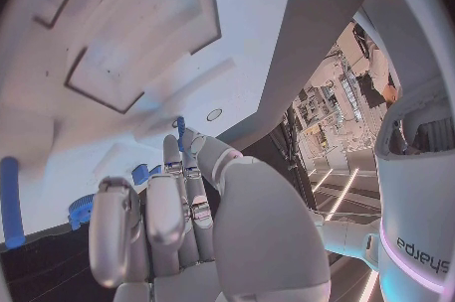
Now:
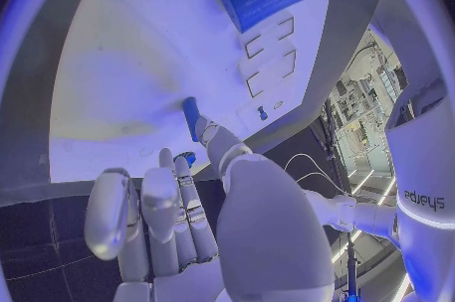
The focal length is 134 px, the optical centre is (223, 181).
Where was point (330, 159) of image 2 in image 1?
[292, 169]
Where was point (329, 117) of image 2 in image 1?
[291, 125]
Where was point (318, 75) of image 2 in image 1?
[283, 70]
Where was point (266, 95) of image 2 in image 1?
[186, 101]
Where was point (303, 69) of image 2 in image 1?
[258, 50]
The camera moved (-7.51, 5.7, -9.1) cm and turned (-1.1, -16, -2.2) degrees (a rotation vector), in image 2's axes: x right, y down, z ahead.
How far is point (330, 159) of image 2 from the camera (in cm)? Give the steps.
In image 1: (292, 169)
Lens distortion: too large to triangulate
Estimated depth ≈ 63.8 cm
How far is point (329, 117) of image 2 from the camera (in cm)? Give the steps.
In image 1: (291, 125)
Lens distortion: too large to triangulate
Estimated depth ≈ 56.7 cm
